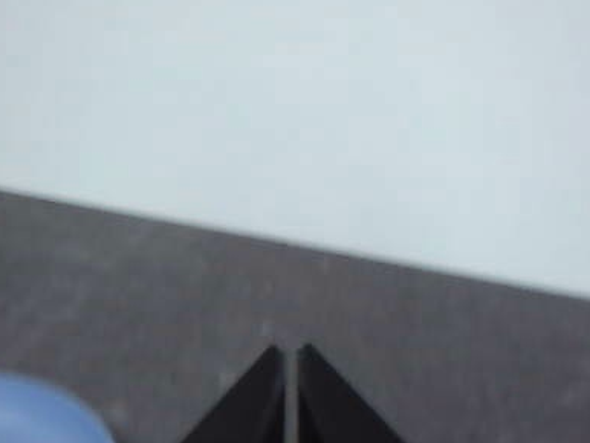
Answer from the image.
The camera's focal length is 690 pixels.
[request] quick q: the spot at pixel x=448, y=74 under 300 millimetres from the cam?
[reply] No.
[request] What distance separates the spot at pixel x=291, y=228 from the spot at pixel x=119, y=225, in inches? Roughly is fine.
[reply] Somewhere around 8 inches.
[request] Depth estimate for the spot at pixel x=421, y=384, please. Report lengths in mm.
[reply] The camera is 581 millimetres from the spot at pixel x=421, y=384.
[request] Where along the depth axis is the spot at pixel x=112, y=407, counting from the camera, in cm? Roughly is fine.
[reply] Its depth is about 49 centimetres.
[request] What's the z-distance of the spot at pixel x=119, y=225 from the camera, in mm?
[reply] Its depth is about 775 millimetres.
